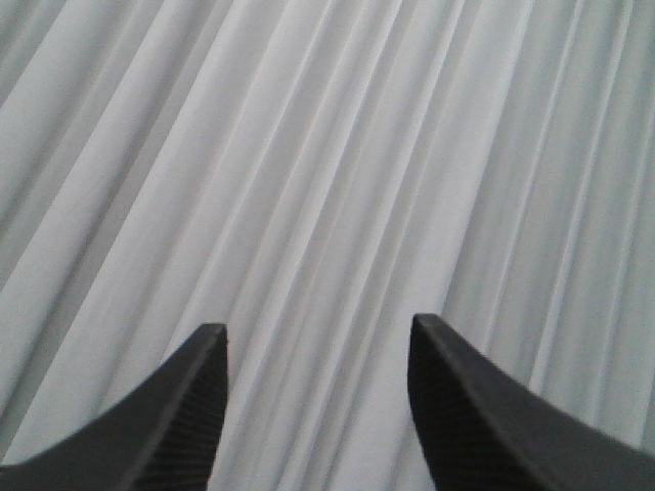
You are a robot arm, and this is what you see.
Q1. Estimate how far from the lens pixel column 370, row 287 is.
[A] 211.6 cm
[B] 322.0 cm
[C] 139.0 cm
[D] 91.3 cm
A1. [D]

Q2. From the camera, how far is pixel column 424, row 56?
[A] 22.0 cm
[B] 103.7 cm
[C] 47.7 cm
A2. [B]

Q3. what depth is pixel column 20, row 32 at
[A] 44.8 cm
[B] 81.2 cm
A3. [B]

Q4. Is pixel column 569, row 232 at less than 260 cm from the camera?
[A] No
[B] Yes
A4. [B]

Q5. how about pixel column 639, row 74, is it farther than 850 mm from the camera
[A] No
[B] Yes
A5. [B]

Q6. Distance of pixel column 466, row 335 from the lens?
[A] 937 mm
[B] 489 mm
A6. [A]

